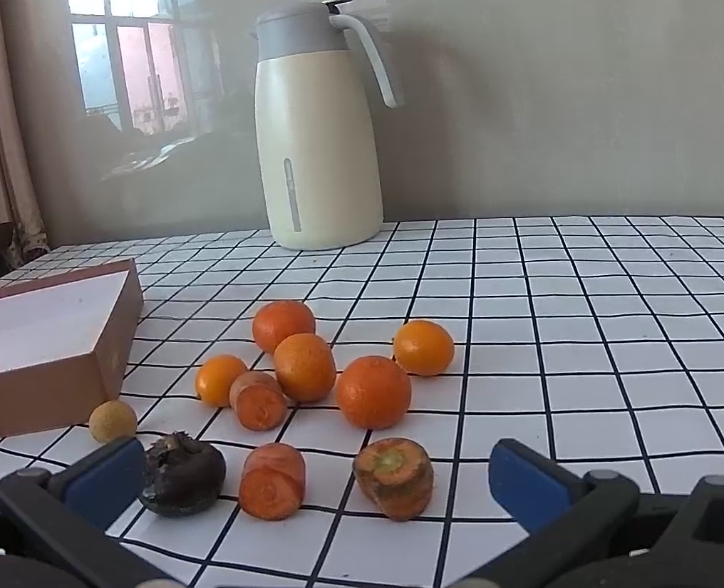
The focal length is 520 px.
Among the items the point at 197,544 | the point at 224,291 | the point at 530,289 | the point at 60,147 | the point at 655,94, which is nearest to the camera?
the point at 197,544

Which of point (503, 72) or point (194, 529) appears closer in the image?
point (194, 529)

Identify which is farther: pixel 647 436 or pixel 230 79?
pixel 230 79

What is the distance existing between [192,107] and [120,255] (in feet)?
0.75

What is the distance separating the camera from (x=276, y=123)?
1.767ft

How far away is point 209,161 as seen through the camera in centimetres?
71.4

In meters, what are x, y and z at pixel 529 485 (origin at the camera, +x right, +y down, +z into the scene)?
(0.037, 0.041, 0.106)

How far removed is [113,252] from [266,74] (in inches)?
13.61

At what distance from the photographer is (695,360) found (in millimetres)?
287

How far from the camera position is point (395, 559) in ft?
0.62

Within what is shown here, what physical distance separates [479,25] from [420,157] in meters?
0.18

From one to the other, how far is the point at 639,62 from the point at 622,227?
21.1cm

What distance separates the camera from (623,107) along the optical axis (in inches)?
22.38

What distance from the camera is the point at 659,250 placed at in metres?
0.47

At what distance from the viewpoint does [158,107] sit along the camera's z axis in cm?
70.0

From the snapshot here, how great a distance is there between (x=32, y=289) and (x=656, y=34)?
2.479 feet

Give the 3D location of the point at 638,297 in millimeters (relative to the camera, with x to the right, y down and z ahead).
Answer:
(220, 1, 382)

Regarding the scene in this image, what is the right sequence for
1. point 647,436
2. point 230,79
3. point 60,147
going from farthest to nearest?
point 60,147, point 230,79, point 647,436

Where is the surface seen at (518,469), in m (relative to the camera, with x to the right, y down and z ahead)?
(0.036, 0.039, 0.112)

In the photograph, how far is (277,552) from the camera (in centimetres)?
19.7

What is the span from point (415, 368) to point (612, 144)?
455 mm

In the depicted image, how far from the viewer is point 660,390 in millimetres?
267
